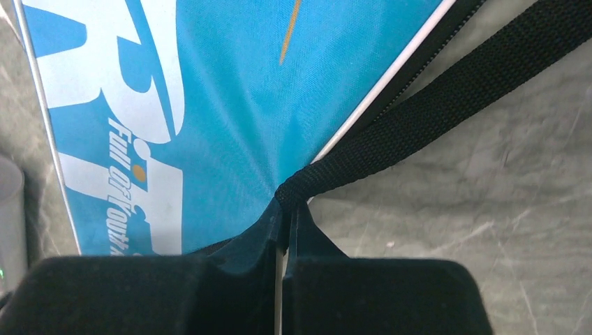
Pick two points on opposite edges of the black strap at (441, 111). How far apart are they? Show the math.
Physical size: about 1.9 cm
Edge pixels: (425, 86), (452, 127)
Apparent size = sqrt((452 - 425)^2 + (127 - 86)^2) = 49 px
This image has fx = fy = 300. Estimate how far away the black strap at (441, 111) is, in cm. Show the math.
Distance from the camera = focal length * physical size / apparent size = 300 * 1.9 / 49 = 11.6 cm
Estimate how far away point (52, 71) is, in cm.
18.2
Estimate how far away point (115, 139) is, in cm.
18.8
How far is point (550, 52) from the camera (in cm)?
9.5
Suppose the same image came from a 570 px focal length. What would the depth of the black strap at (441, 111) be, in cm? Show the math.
Distance from the camera = focal length * physical size / apparent size = 570 * 1.9 / 49 = 22.1 cm
